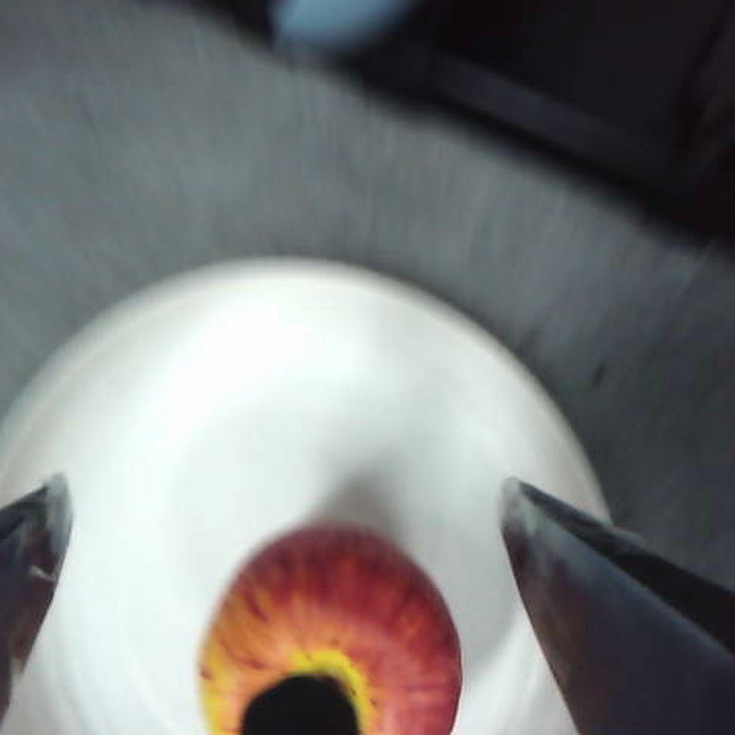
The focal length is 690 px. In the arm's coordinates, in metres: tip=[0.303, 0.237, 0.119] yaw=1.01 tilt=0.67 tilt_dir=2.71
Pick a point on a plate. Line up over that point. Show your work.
Plate: at (254, 398)
Spot straight below the gripper: (304, 518)
Gap right in the image ≈ -0.020 m
Gap up in the image ≈ 0.045 m
Image right, in the arm's axes = (cos(yaw), sin(yaw)) = (cos(1.01), sin(1.01)) = (0.532, 0.847)
Image up, in the arm's axes = (-sin(yaw), cos(yaw)) = (-0.847, 0.532)
Move = gap right × image right + gap up × image up = -0.020 × (0.532, 0.847) + 0.045 × (-0.847, 0.532) = (-0.049, 0.007) m
Goal = tip + move = (0.303, 0.237) + (-0.049, 0.007) = (0.254, 0.244) m
Length of the move = √((-0.049)² + 0.007²) = 0.049 m
Lined up to begin with (within 0.02 m)? 0.049 ≥ 0.02, so no
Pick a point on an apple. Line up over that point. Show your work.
Apple: at (333, 613)
Spot straight below the gripper: (304, 518)
Gap right in the image ≈ 0.008 m
Gap up in the image ≈ -0.022 m
Image right, in the arm's axes = (cos(yaw), sin(yaw)) = (cos(1.01), sin(1.01)) = (0.532, 0.847)
Image up, in the arm's axes = (-sin(yaw), cos(yaw)) = (-0.847, 0.532)
Move = gap right × image right + gap up × image up = 0.008 × (0.532, 0.847) + (-0.022) × (-0.847, 0.532) = (0.023, -0.005) m
Goal = tip + move = (0.303, 0.237) + (0.023, -0.005) = (0.326, 0.232) m
Length of the move = √(0.023² + (-0.005)²) = 0.024 m
Lined up to begin with (within 0.02 m)? 0.024 ≥ 0.02, so no
